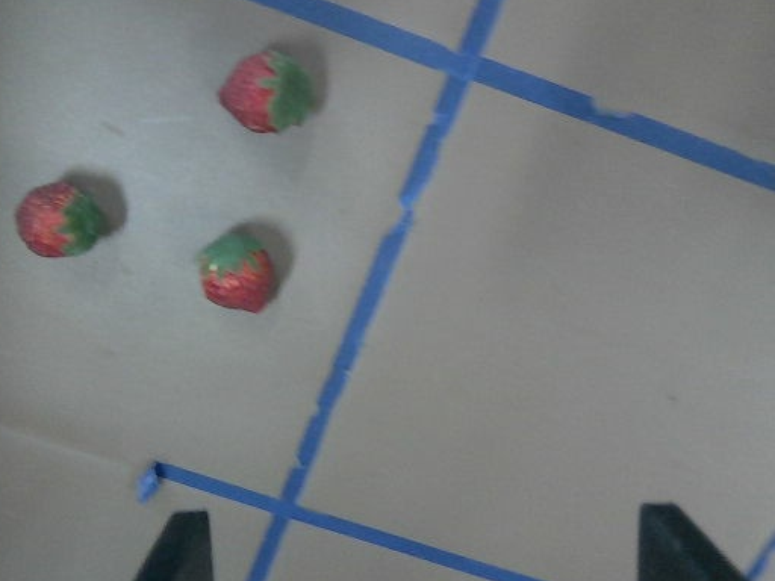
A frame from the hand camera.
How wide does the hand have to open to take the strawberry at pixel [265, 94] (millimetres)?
31 millimetres.
